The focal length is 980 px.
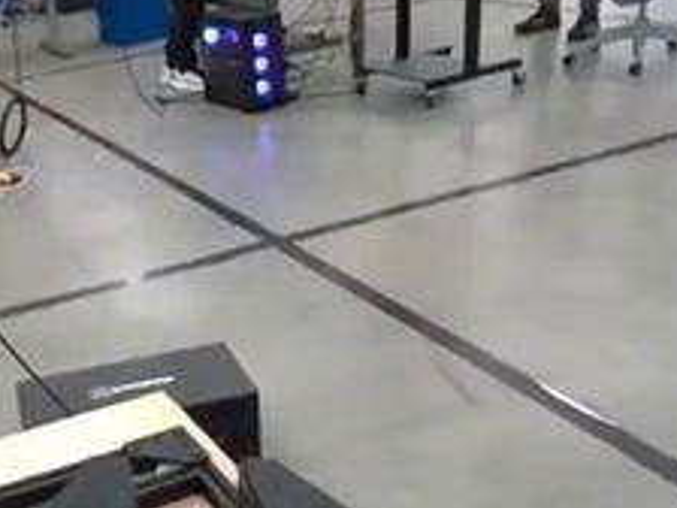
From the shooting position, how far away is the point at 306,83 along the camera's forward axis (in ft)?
18.659

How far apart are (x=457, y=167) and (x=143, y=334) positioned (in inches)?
72.92

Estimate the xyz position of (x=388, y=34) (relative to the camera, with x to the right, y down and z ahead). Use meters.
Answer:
(0.248, -1.255, 6.013)

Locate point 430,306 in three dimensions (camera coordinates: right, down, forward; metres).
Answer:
(0.268, 0.169, 3.213)

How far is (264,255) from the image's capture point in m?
3.570

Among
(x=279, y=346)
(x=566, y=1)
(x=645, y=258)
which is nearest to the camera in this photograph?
(x=279, y=346)

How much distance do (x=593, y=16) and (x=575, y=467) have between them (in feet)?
12.835

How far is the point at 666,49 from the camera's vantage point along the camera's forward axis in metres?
6.093

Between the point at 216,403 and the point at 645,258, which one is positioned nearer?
the point at 216,403

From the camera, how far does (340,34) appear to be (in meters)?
5.918

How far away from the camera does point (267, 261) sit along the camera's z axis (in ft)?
11.615

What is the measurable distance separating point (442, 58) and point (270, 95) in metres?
1.059

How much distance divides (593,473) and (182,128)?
126.50 inches

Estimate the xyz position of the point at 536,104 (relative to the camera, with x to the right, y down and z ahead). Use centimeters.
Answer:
(90.8, -71.1, 519.0)

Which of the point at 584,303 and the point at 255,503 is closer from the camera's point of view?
the point at 255,503

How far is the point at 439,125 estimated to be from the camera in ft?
16.262

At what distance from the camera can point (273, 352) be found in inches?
115.41

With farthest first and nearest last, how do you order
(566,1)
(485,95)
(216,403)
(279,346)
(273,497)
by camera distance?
(566,1)
(485,95)
(279,346)
(216,403)
(273,497)

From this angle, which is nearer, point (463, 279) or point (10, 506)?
point (10, 506)

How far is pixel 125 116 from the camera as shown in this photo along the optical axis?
529.3cm

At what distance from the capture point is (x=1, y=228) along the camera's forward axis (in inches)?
150.33

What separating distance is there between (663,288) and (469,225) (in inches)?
28.86

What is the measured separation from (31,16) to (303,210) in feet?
11.248
